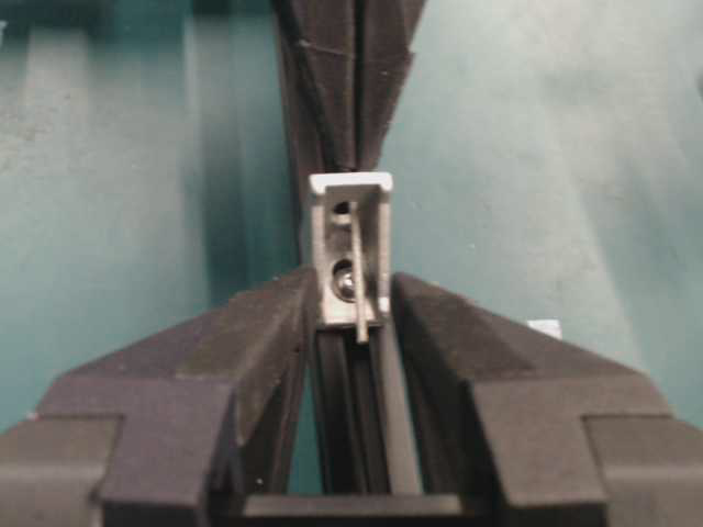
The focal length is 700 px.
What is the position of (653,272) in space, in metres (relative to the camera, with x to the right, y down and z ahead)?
(0.106, 0.005, 0.236)

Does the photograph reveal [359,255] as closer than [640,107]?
Yes

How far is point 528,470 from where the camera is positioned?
0.245ft

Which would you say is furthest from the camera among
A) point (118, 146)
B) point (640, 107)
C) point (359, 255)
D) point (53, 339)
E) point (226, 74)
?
point (640, 107)

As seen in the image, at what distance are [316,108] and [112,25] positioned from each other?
0.127 m

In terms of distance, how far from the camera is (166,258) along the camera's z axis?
213mm

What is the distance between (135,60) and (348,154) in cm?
12.0

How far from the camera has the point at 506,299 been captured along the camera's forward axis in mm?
223

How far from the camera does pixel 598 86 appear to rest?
27.7 centimetres

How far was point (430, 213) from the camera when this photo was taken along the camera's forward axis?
23.5 centimetres

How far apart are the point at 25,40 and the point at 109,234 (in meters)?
0.087

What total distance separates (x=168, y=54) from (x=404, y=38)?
119 mm

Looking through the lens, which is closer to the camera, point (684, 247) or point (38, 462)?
point (38, 462)

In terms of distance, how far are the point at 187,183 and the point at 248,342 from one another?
0.131 metres

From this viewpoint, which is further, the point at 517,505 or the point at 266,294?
the point at 266,294

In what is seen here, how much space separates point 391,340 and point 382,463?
0.029 m

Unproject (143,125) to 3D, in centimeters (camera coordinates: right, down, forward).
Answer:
(-6.6, -4.5, 23.5)

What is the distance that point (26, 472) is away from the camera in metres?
0.073

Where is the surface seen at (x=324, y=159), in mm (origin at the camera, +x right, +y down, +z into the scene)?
(-4, -26, 184)

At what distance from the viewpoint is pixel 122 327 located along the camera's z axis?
0.200m

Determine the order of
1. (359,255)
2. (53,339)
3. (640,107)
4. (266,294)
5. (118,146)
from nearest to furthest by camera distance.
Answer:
(266,294) → (359,255) → (53,339) → (118,146) → (640,107)

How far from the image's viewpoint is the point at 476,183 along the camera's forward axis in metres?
0.244

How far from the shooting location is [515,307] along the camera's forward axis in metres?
0.222
